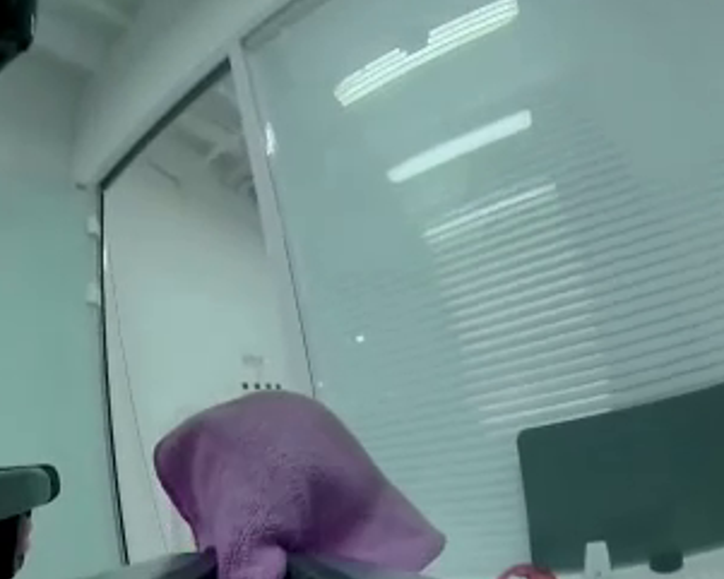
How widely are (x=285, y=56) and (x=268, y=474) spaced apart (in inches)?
50.62

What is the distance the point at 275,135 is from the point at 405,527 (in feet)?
3.512

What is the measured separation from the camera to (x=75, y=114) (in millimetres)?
1682

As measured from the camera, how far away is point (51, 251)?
1136mm

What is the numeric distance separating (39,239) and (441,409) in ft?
5.090

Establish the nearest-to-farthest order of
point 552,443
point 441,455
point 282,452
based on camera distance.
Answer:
point 282,452 → point 552,443 → point 441,455

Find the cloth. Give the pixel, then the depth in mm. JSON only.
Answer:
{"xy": [270, 474], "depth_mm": 99}

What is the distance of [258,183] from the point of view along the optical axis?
97.2cm

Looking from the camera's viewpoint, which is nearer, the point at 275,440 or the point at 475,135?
the point at 275,440

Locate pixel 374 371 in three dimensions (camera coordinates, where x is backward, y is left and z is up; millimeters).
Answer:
(-746, -28, -165)

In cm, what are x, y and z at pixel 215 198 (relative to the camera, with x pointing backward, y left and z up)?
(-279.8, 114.0, 77.7)

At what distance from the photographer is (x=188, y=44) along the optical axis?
51.26 inches

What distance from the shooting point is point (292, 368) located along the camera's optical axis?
79.2 cm

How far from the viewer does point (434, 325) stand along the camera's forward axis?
0.727 meters

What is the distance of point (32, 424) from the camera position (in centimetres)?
83.5

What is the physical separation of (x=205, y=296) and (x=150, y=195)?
786 mm

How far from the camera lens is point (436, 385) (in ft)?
2.275

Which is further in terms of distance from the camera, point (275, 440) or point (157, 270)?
point (157, 270)
